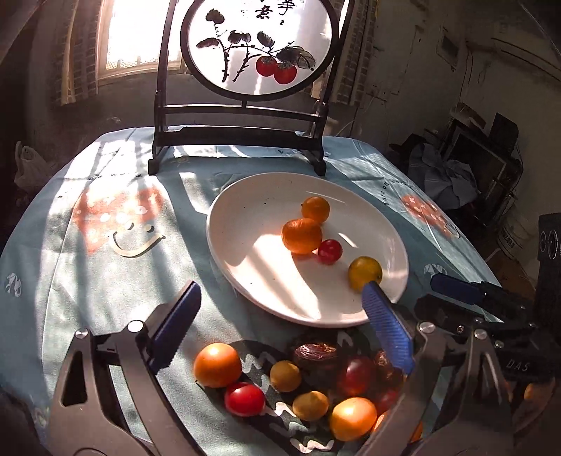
the red cherry tomato located at (330, 251) compared to the small orange fruit located at (316, 209), nearer ... The red cherry tomato
breadth of the red cherry tomato located at (330, 251) ... 3.1 cm
the yellow fruit located at (365, 274) distance from lens ... 21.4 cm
farther of the light blue printed cloth located at (105, 228) and the round painted screen located at (259, 49) ... The round painted screen
